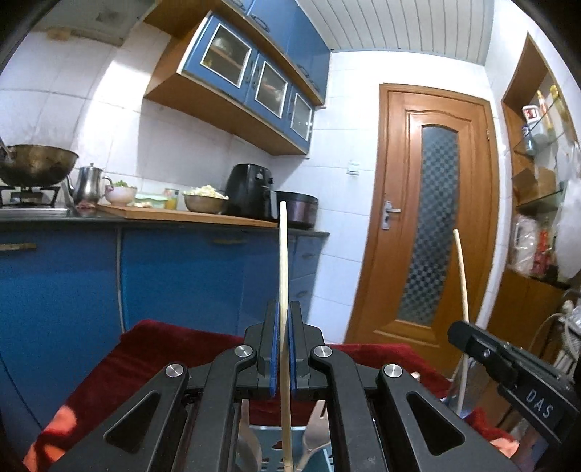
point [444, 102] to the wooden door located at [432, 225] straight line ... 0.90 m
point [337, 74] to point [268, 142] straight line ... 0.86 m
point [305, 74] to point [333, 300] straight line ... 1.51 m
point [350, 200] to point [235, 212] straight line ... 0.75 m
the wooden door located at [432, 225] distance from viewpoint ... 1.15 m
